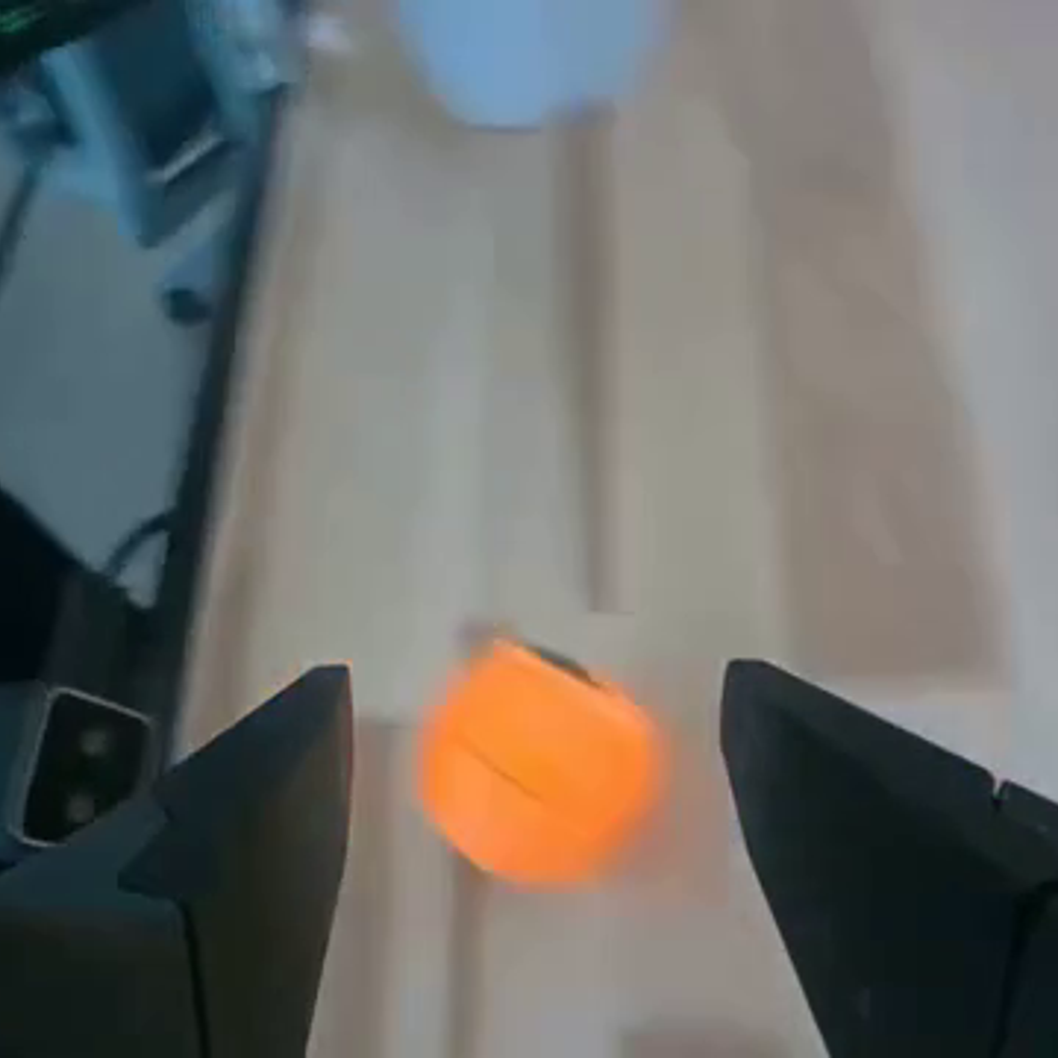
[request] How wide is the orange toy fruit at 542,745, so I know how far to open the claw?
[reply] approx. 4.9 centimeters
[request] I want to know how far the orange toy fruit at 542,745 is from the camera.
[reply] approx. 19.9 centimeters
